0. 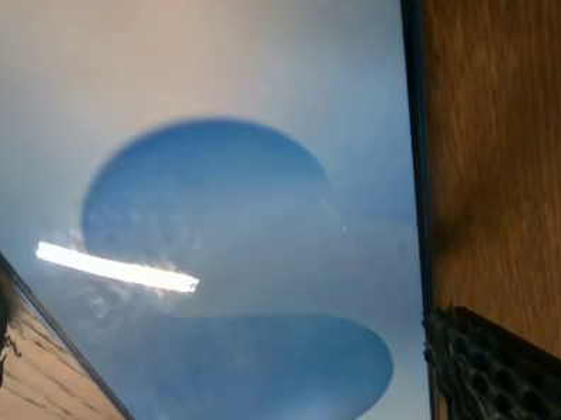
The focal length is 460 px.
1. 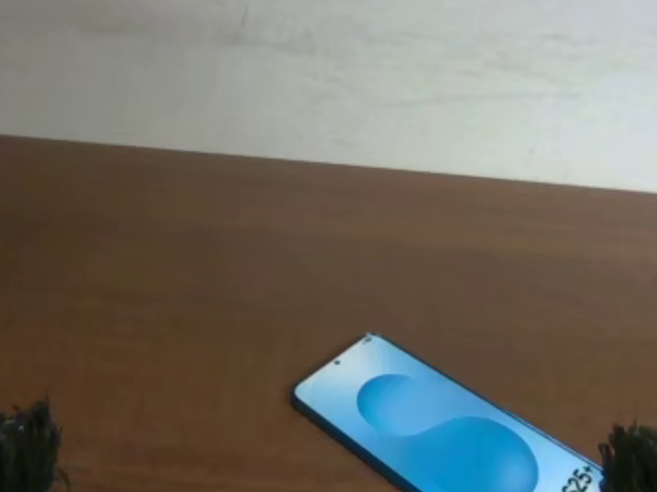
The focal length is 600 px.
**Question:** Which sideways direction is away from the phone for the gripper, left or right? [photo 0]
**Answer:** Right

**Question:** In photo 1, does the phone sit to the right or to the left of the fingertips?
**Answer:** Right

